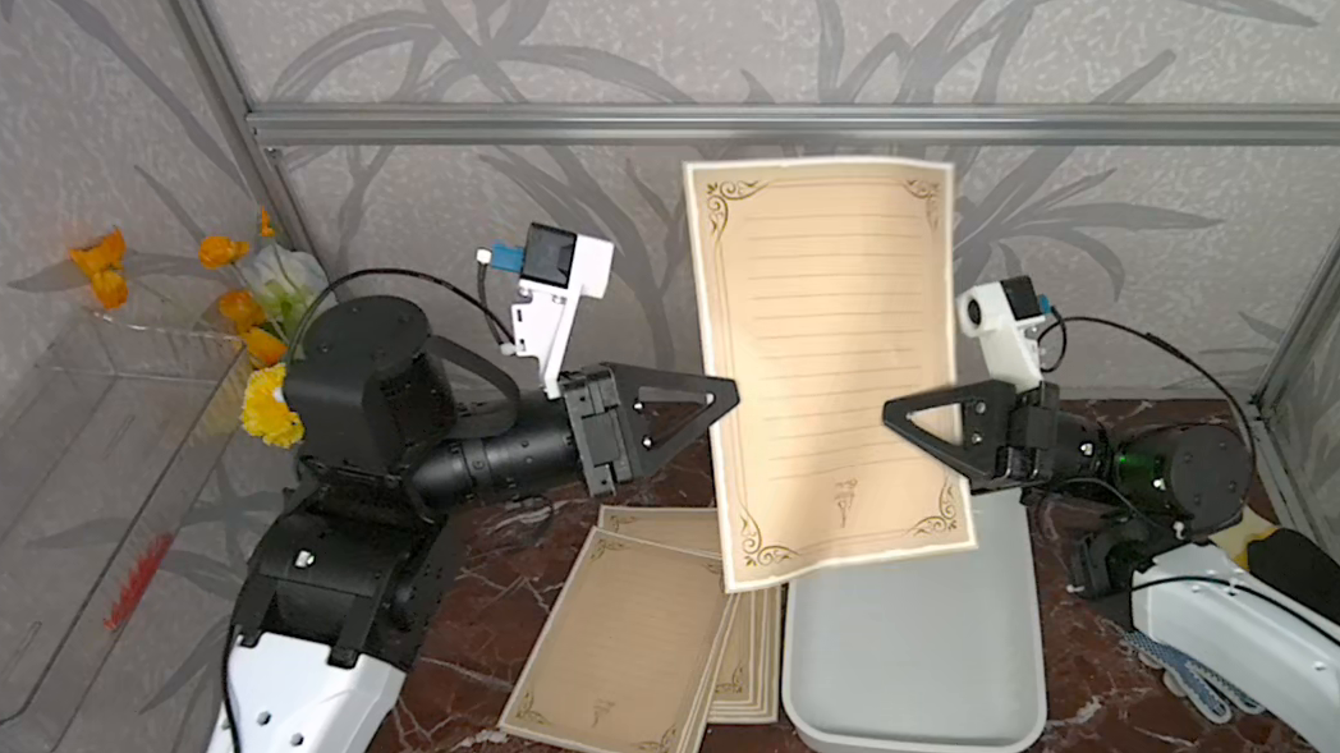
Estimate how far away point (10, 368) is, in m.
0.69
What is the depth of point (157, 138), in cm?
85.7
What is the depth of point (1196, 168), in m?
1.03
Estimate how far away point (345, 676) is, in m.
0.42
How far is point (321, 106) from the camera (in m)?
0.96
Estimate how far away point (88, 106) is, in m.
0.78
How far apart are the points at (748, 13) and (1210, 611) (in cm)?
68.2
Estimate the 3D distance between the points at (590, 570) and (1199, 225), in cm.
80.6
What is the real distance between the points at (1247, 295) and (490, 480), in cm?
100.9
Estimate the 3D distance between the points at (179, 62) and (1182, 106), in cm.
98.1
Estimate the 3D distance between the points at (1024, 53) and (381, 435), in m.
0.77
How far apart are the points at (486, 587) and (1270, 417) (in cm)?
103.1
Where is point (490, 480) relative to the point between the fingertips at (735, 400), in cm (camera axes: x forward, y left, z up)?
-5.1, 12.8, -4.6
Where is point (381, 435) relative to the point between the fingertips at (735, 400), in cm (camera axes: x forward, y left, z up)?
-11.3, 16.0, -2.5
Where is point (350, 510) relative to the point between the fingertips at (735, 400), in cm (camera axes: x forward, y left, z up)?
-7.3, 19.2, -6.2
